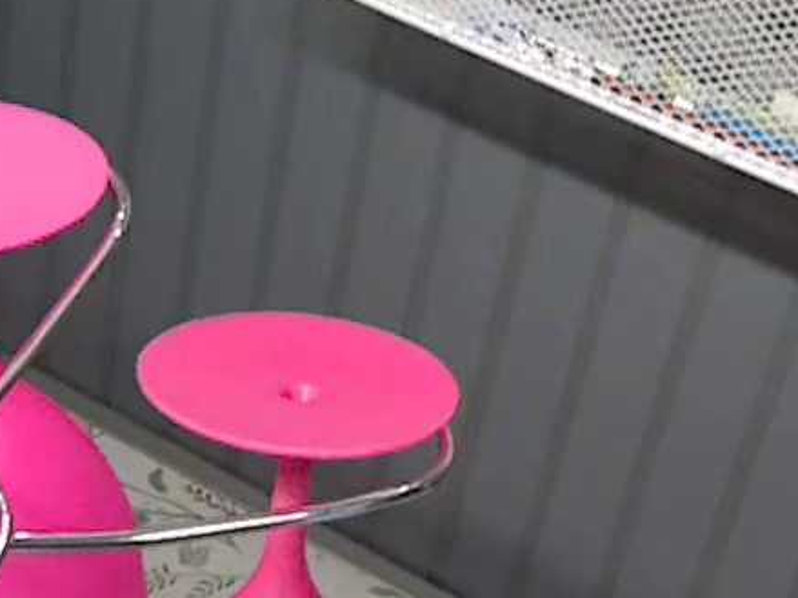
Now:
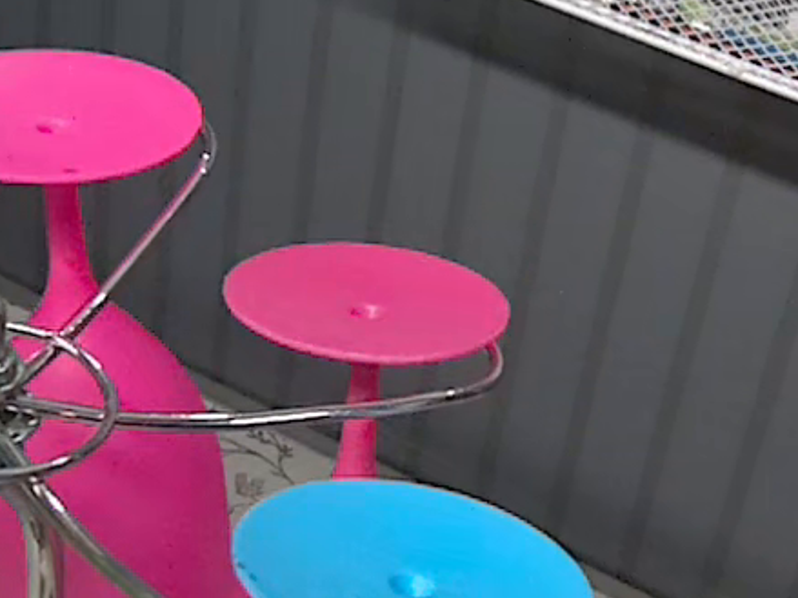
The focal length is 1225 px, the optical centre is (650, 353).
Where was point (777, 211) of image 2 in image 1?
[754, 292]
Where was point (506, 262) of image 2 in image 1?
[470, 334]
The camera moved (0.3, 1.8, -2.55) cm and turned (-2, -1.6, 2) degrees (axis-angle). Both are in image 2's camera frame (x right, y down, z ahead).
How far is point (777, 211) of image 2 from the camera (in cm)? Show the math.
Same point in image 1: (754, 292)
Lens distortion: small, but non-square pixels can throw off triangulation
Depth by eye ≈ 70.1 cm
